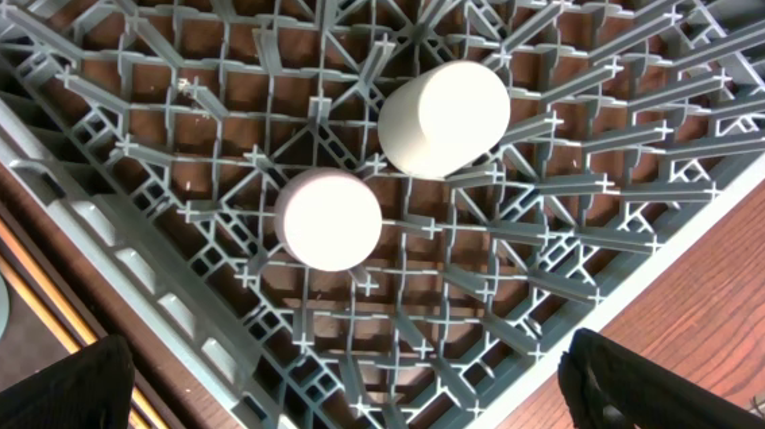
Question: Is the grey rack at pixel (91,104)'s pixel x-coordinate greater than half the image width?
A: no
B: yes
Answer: A: no

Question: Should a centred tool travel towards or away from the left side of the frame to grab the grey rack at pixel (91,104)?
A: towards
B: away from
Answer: A: towards

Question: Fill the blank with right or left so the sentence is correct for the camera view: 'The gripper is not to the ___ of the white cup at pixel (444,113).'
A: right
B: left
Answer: A: right

